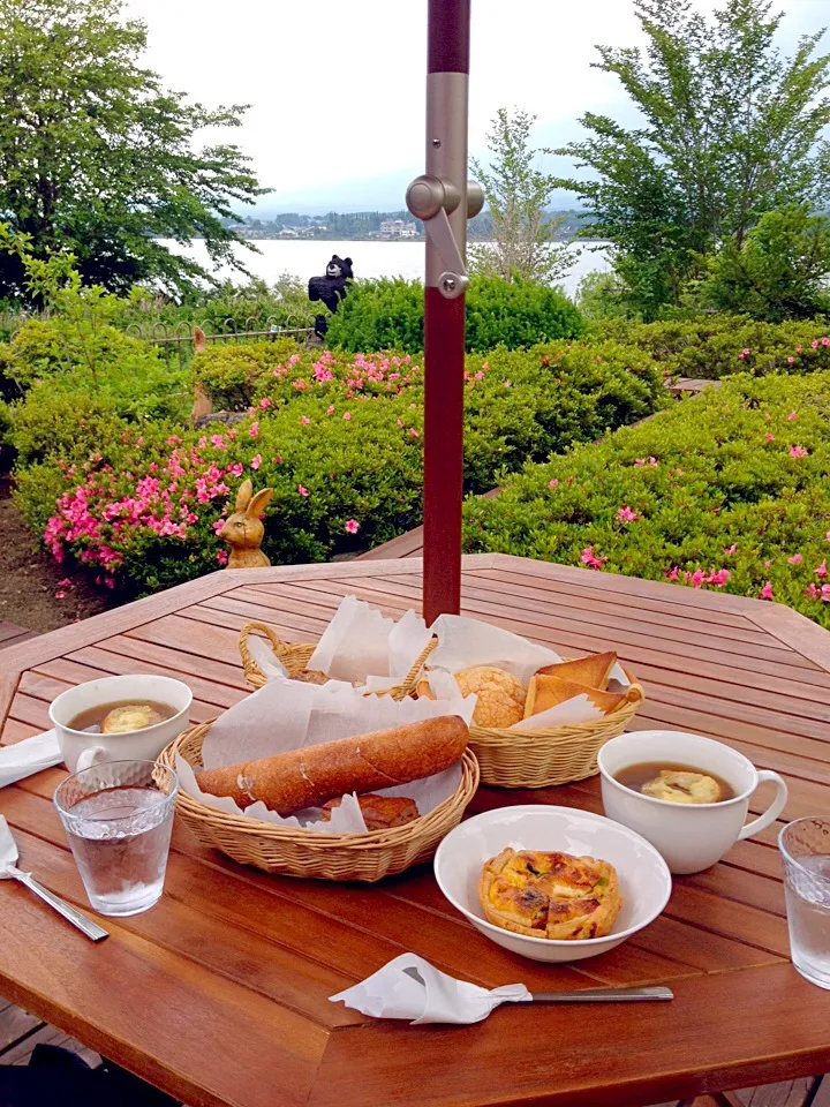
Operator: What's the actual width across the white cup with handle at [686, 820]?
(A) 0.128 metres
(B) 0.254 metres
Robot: (A) 0.128 metres
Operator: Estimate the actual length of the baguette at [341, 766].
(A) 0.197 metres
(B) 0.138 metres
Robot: (A) 0.197 metres
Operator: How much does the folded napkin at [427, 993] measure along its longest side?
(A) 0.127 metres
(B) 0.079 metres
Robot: (A) 0.127 metres
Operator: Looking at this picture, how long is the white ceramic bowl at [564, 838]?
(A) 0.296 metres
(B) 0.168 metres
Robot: (B) 0.168 metres
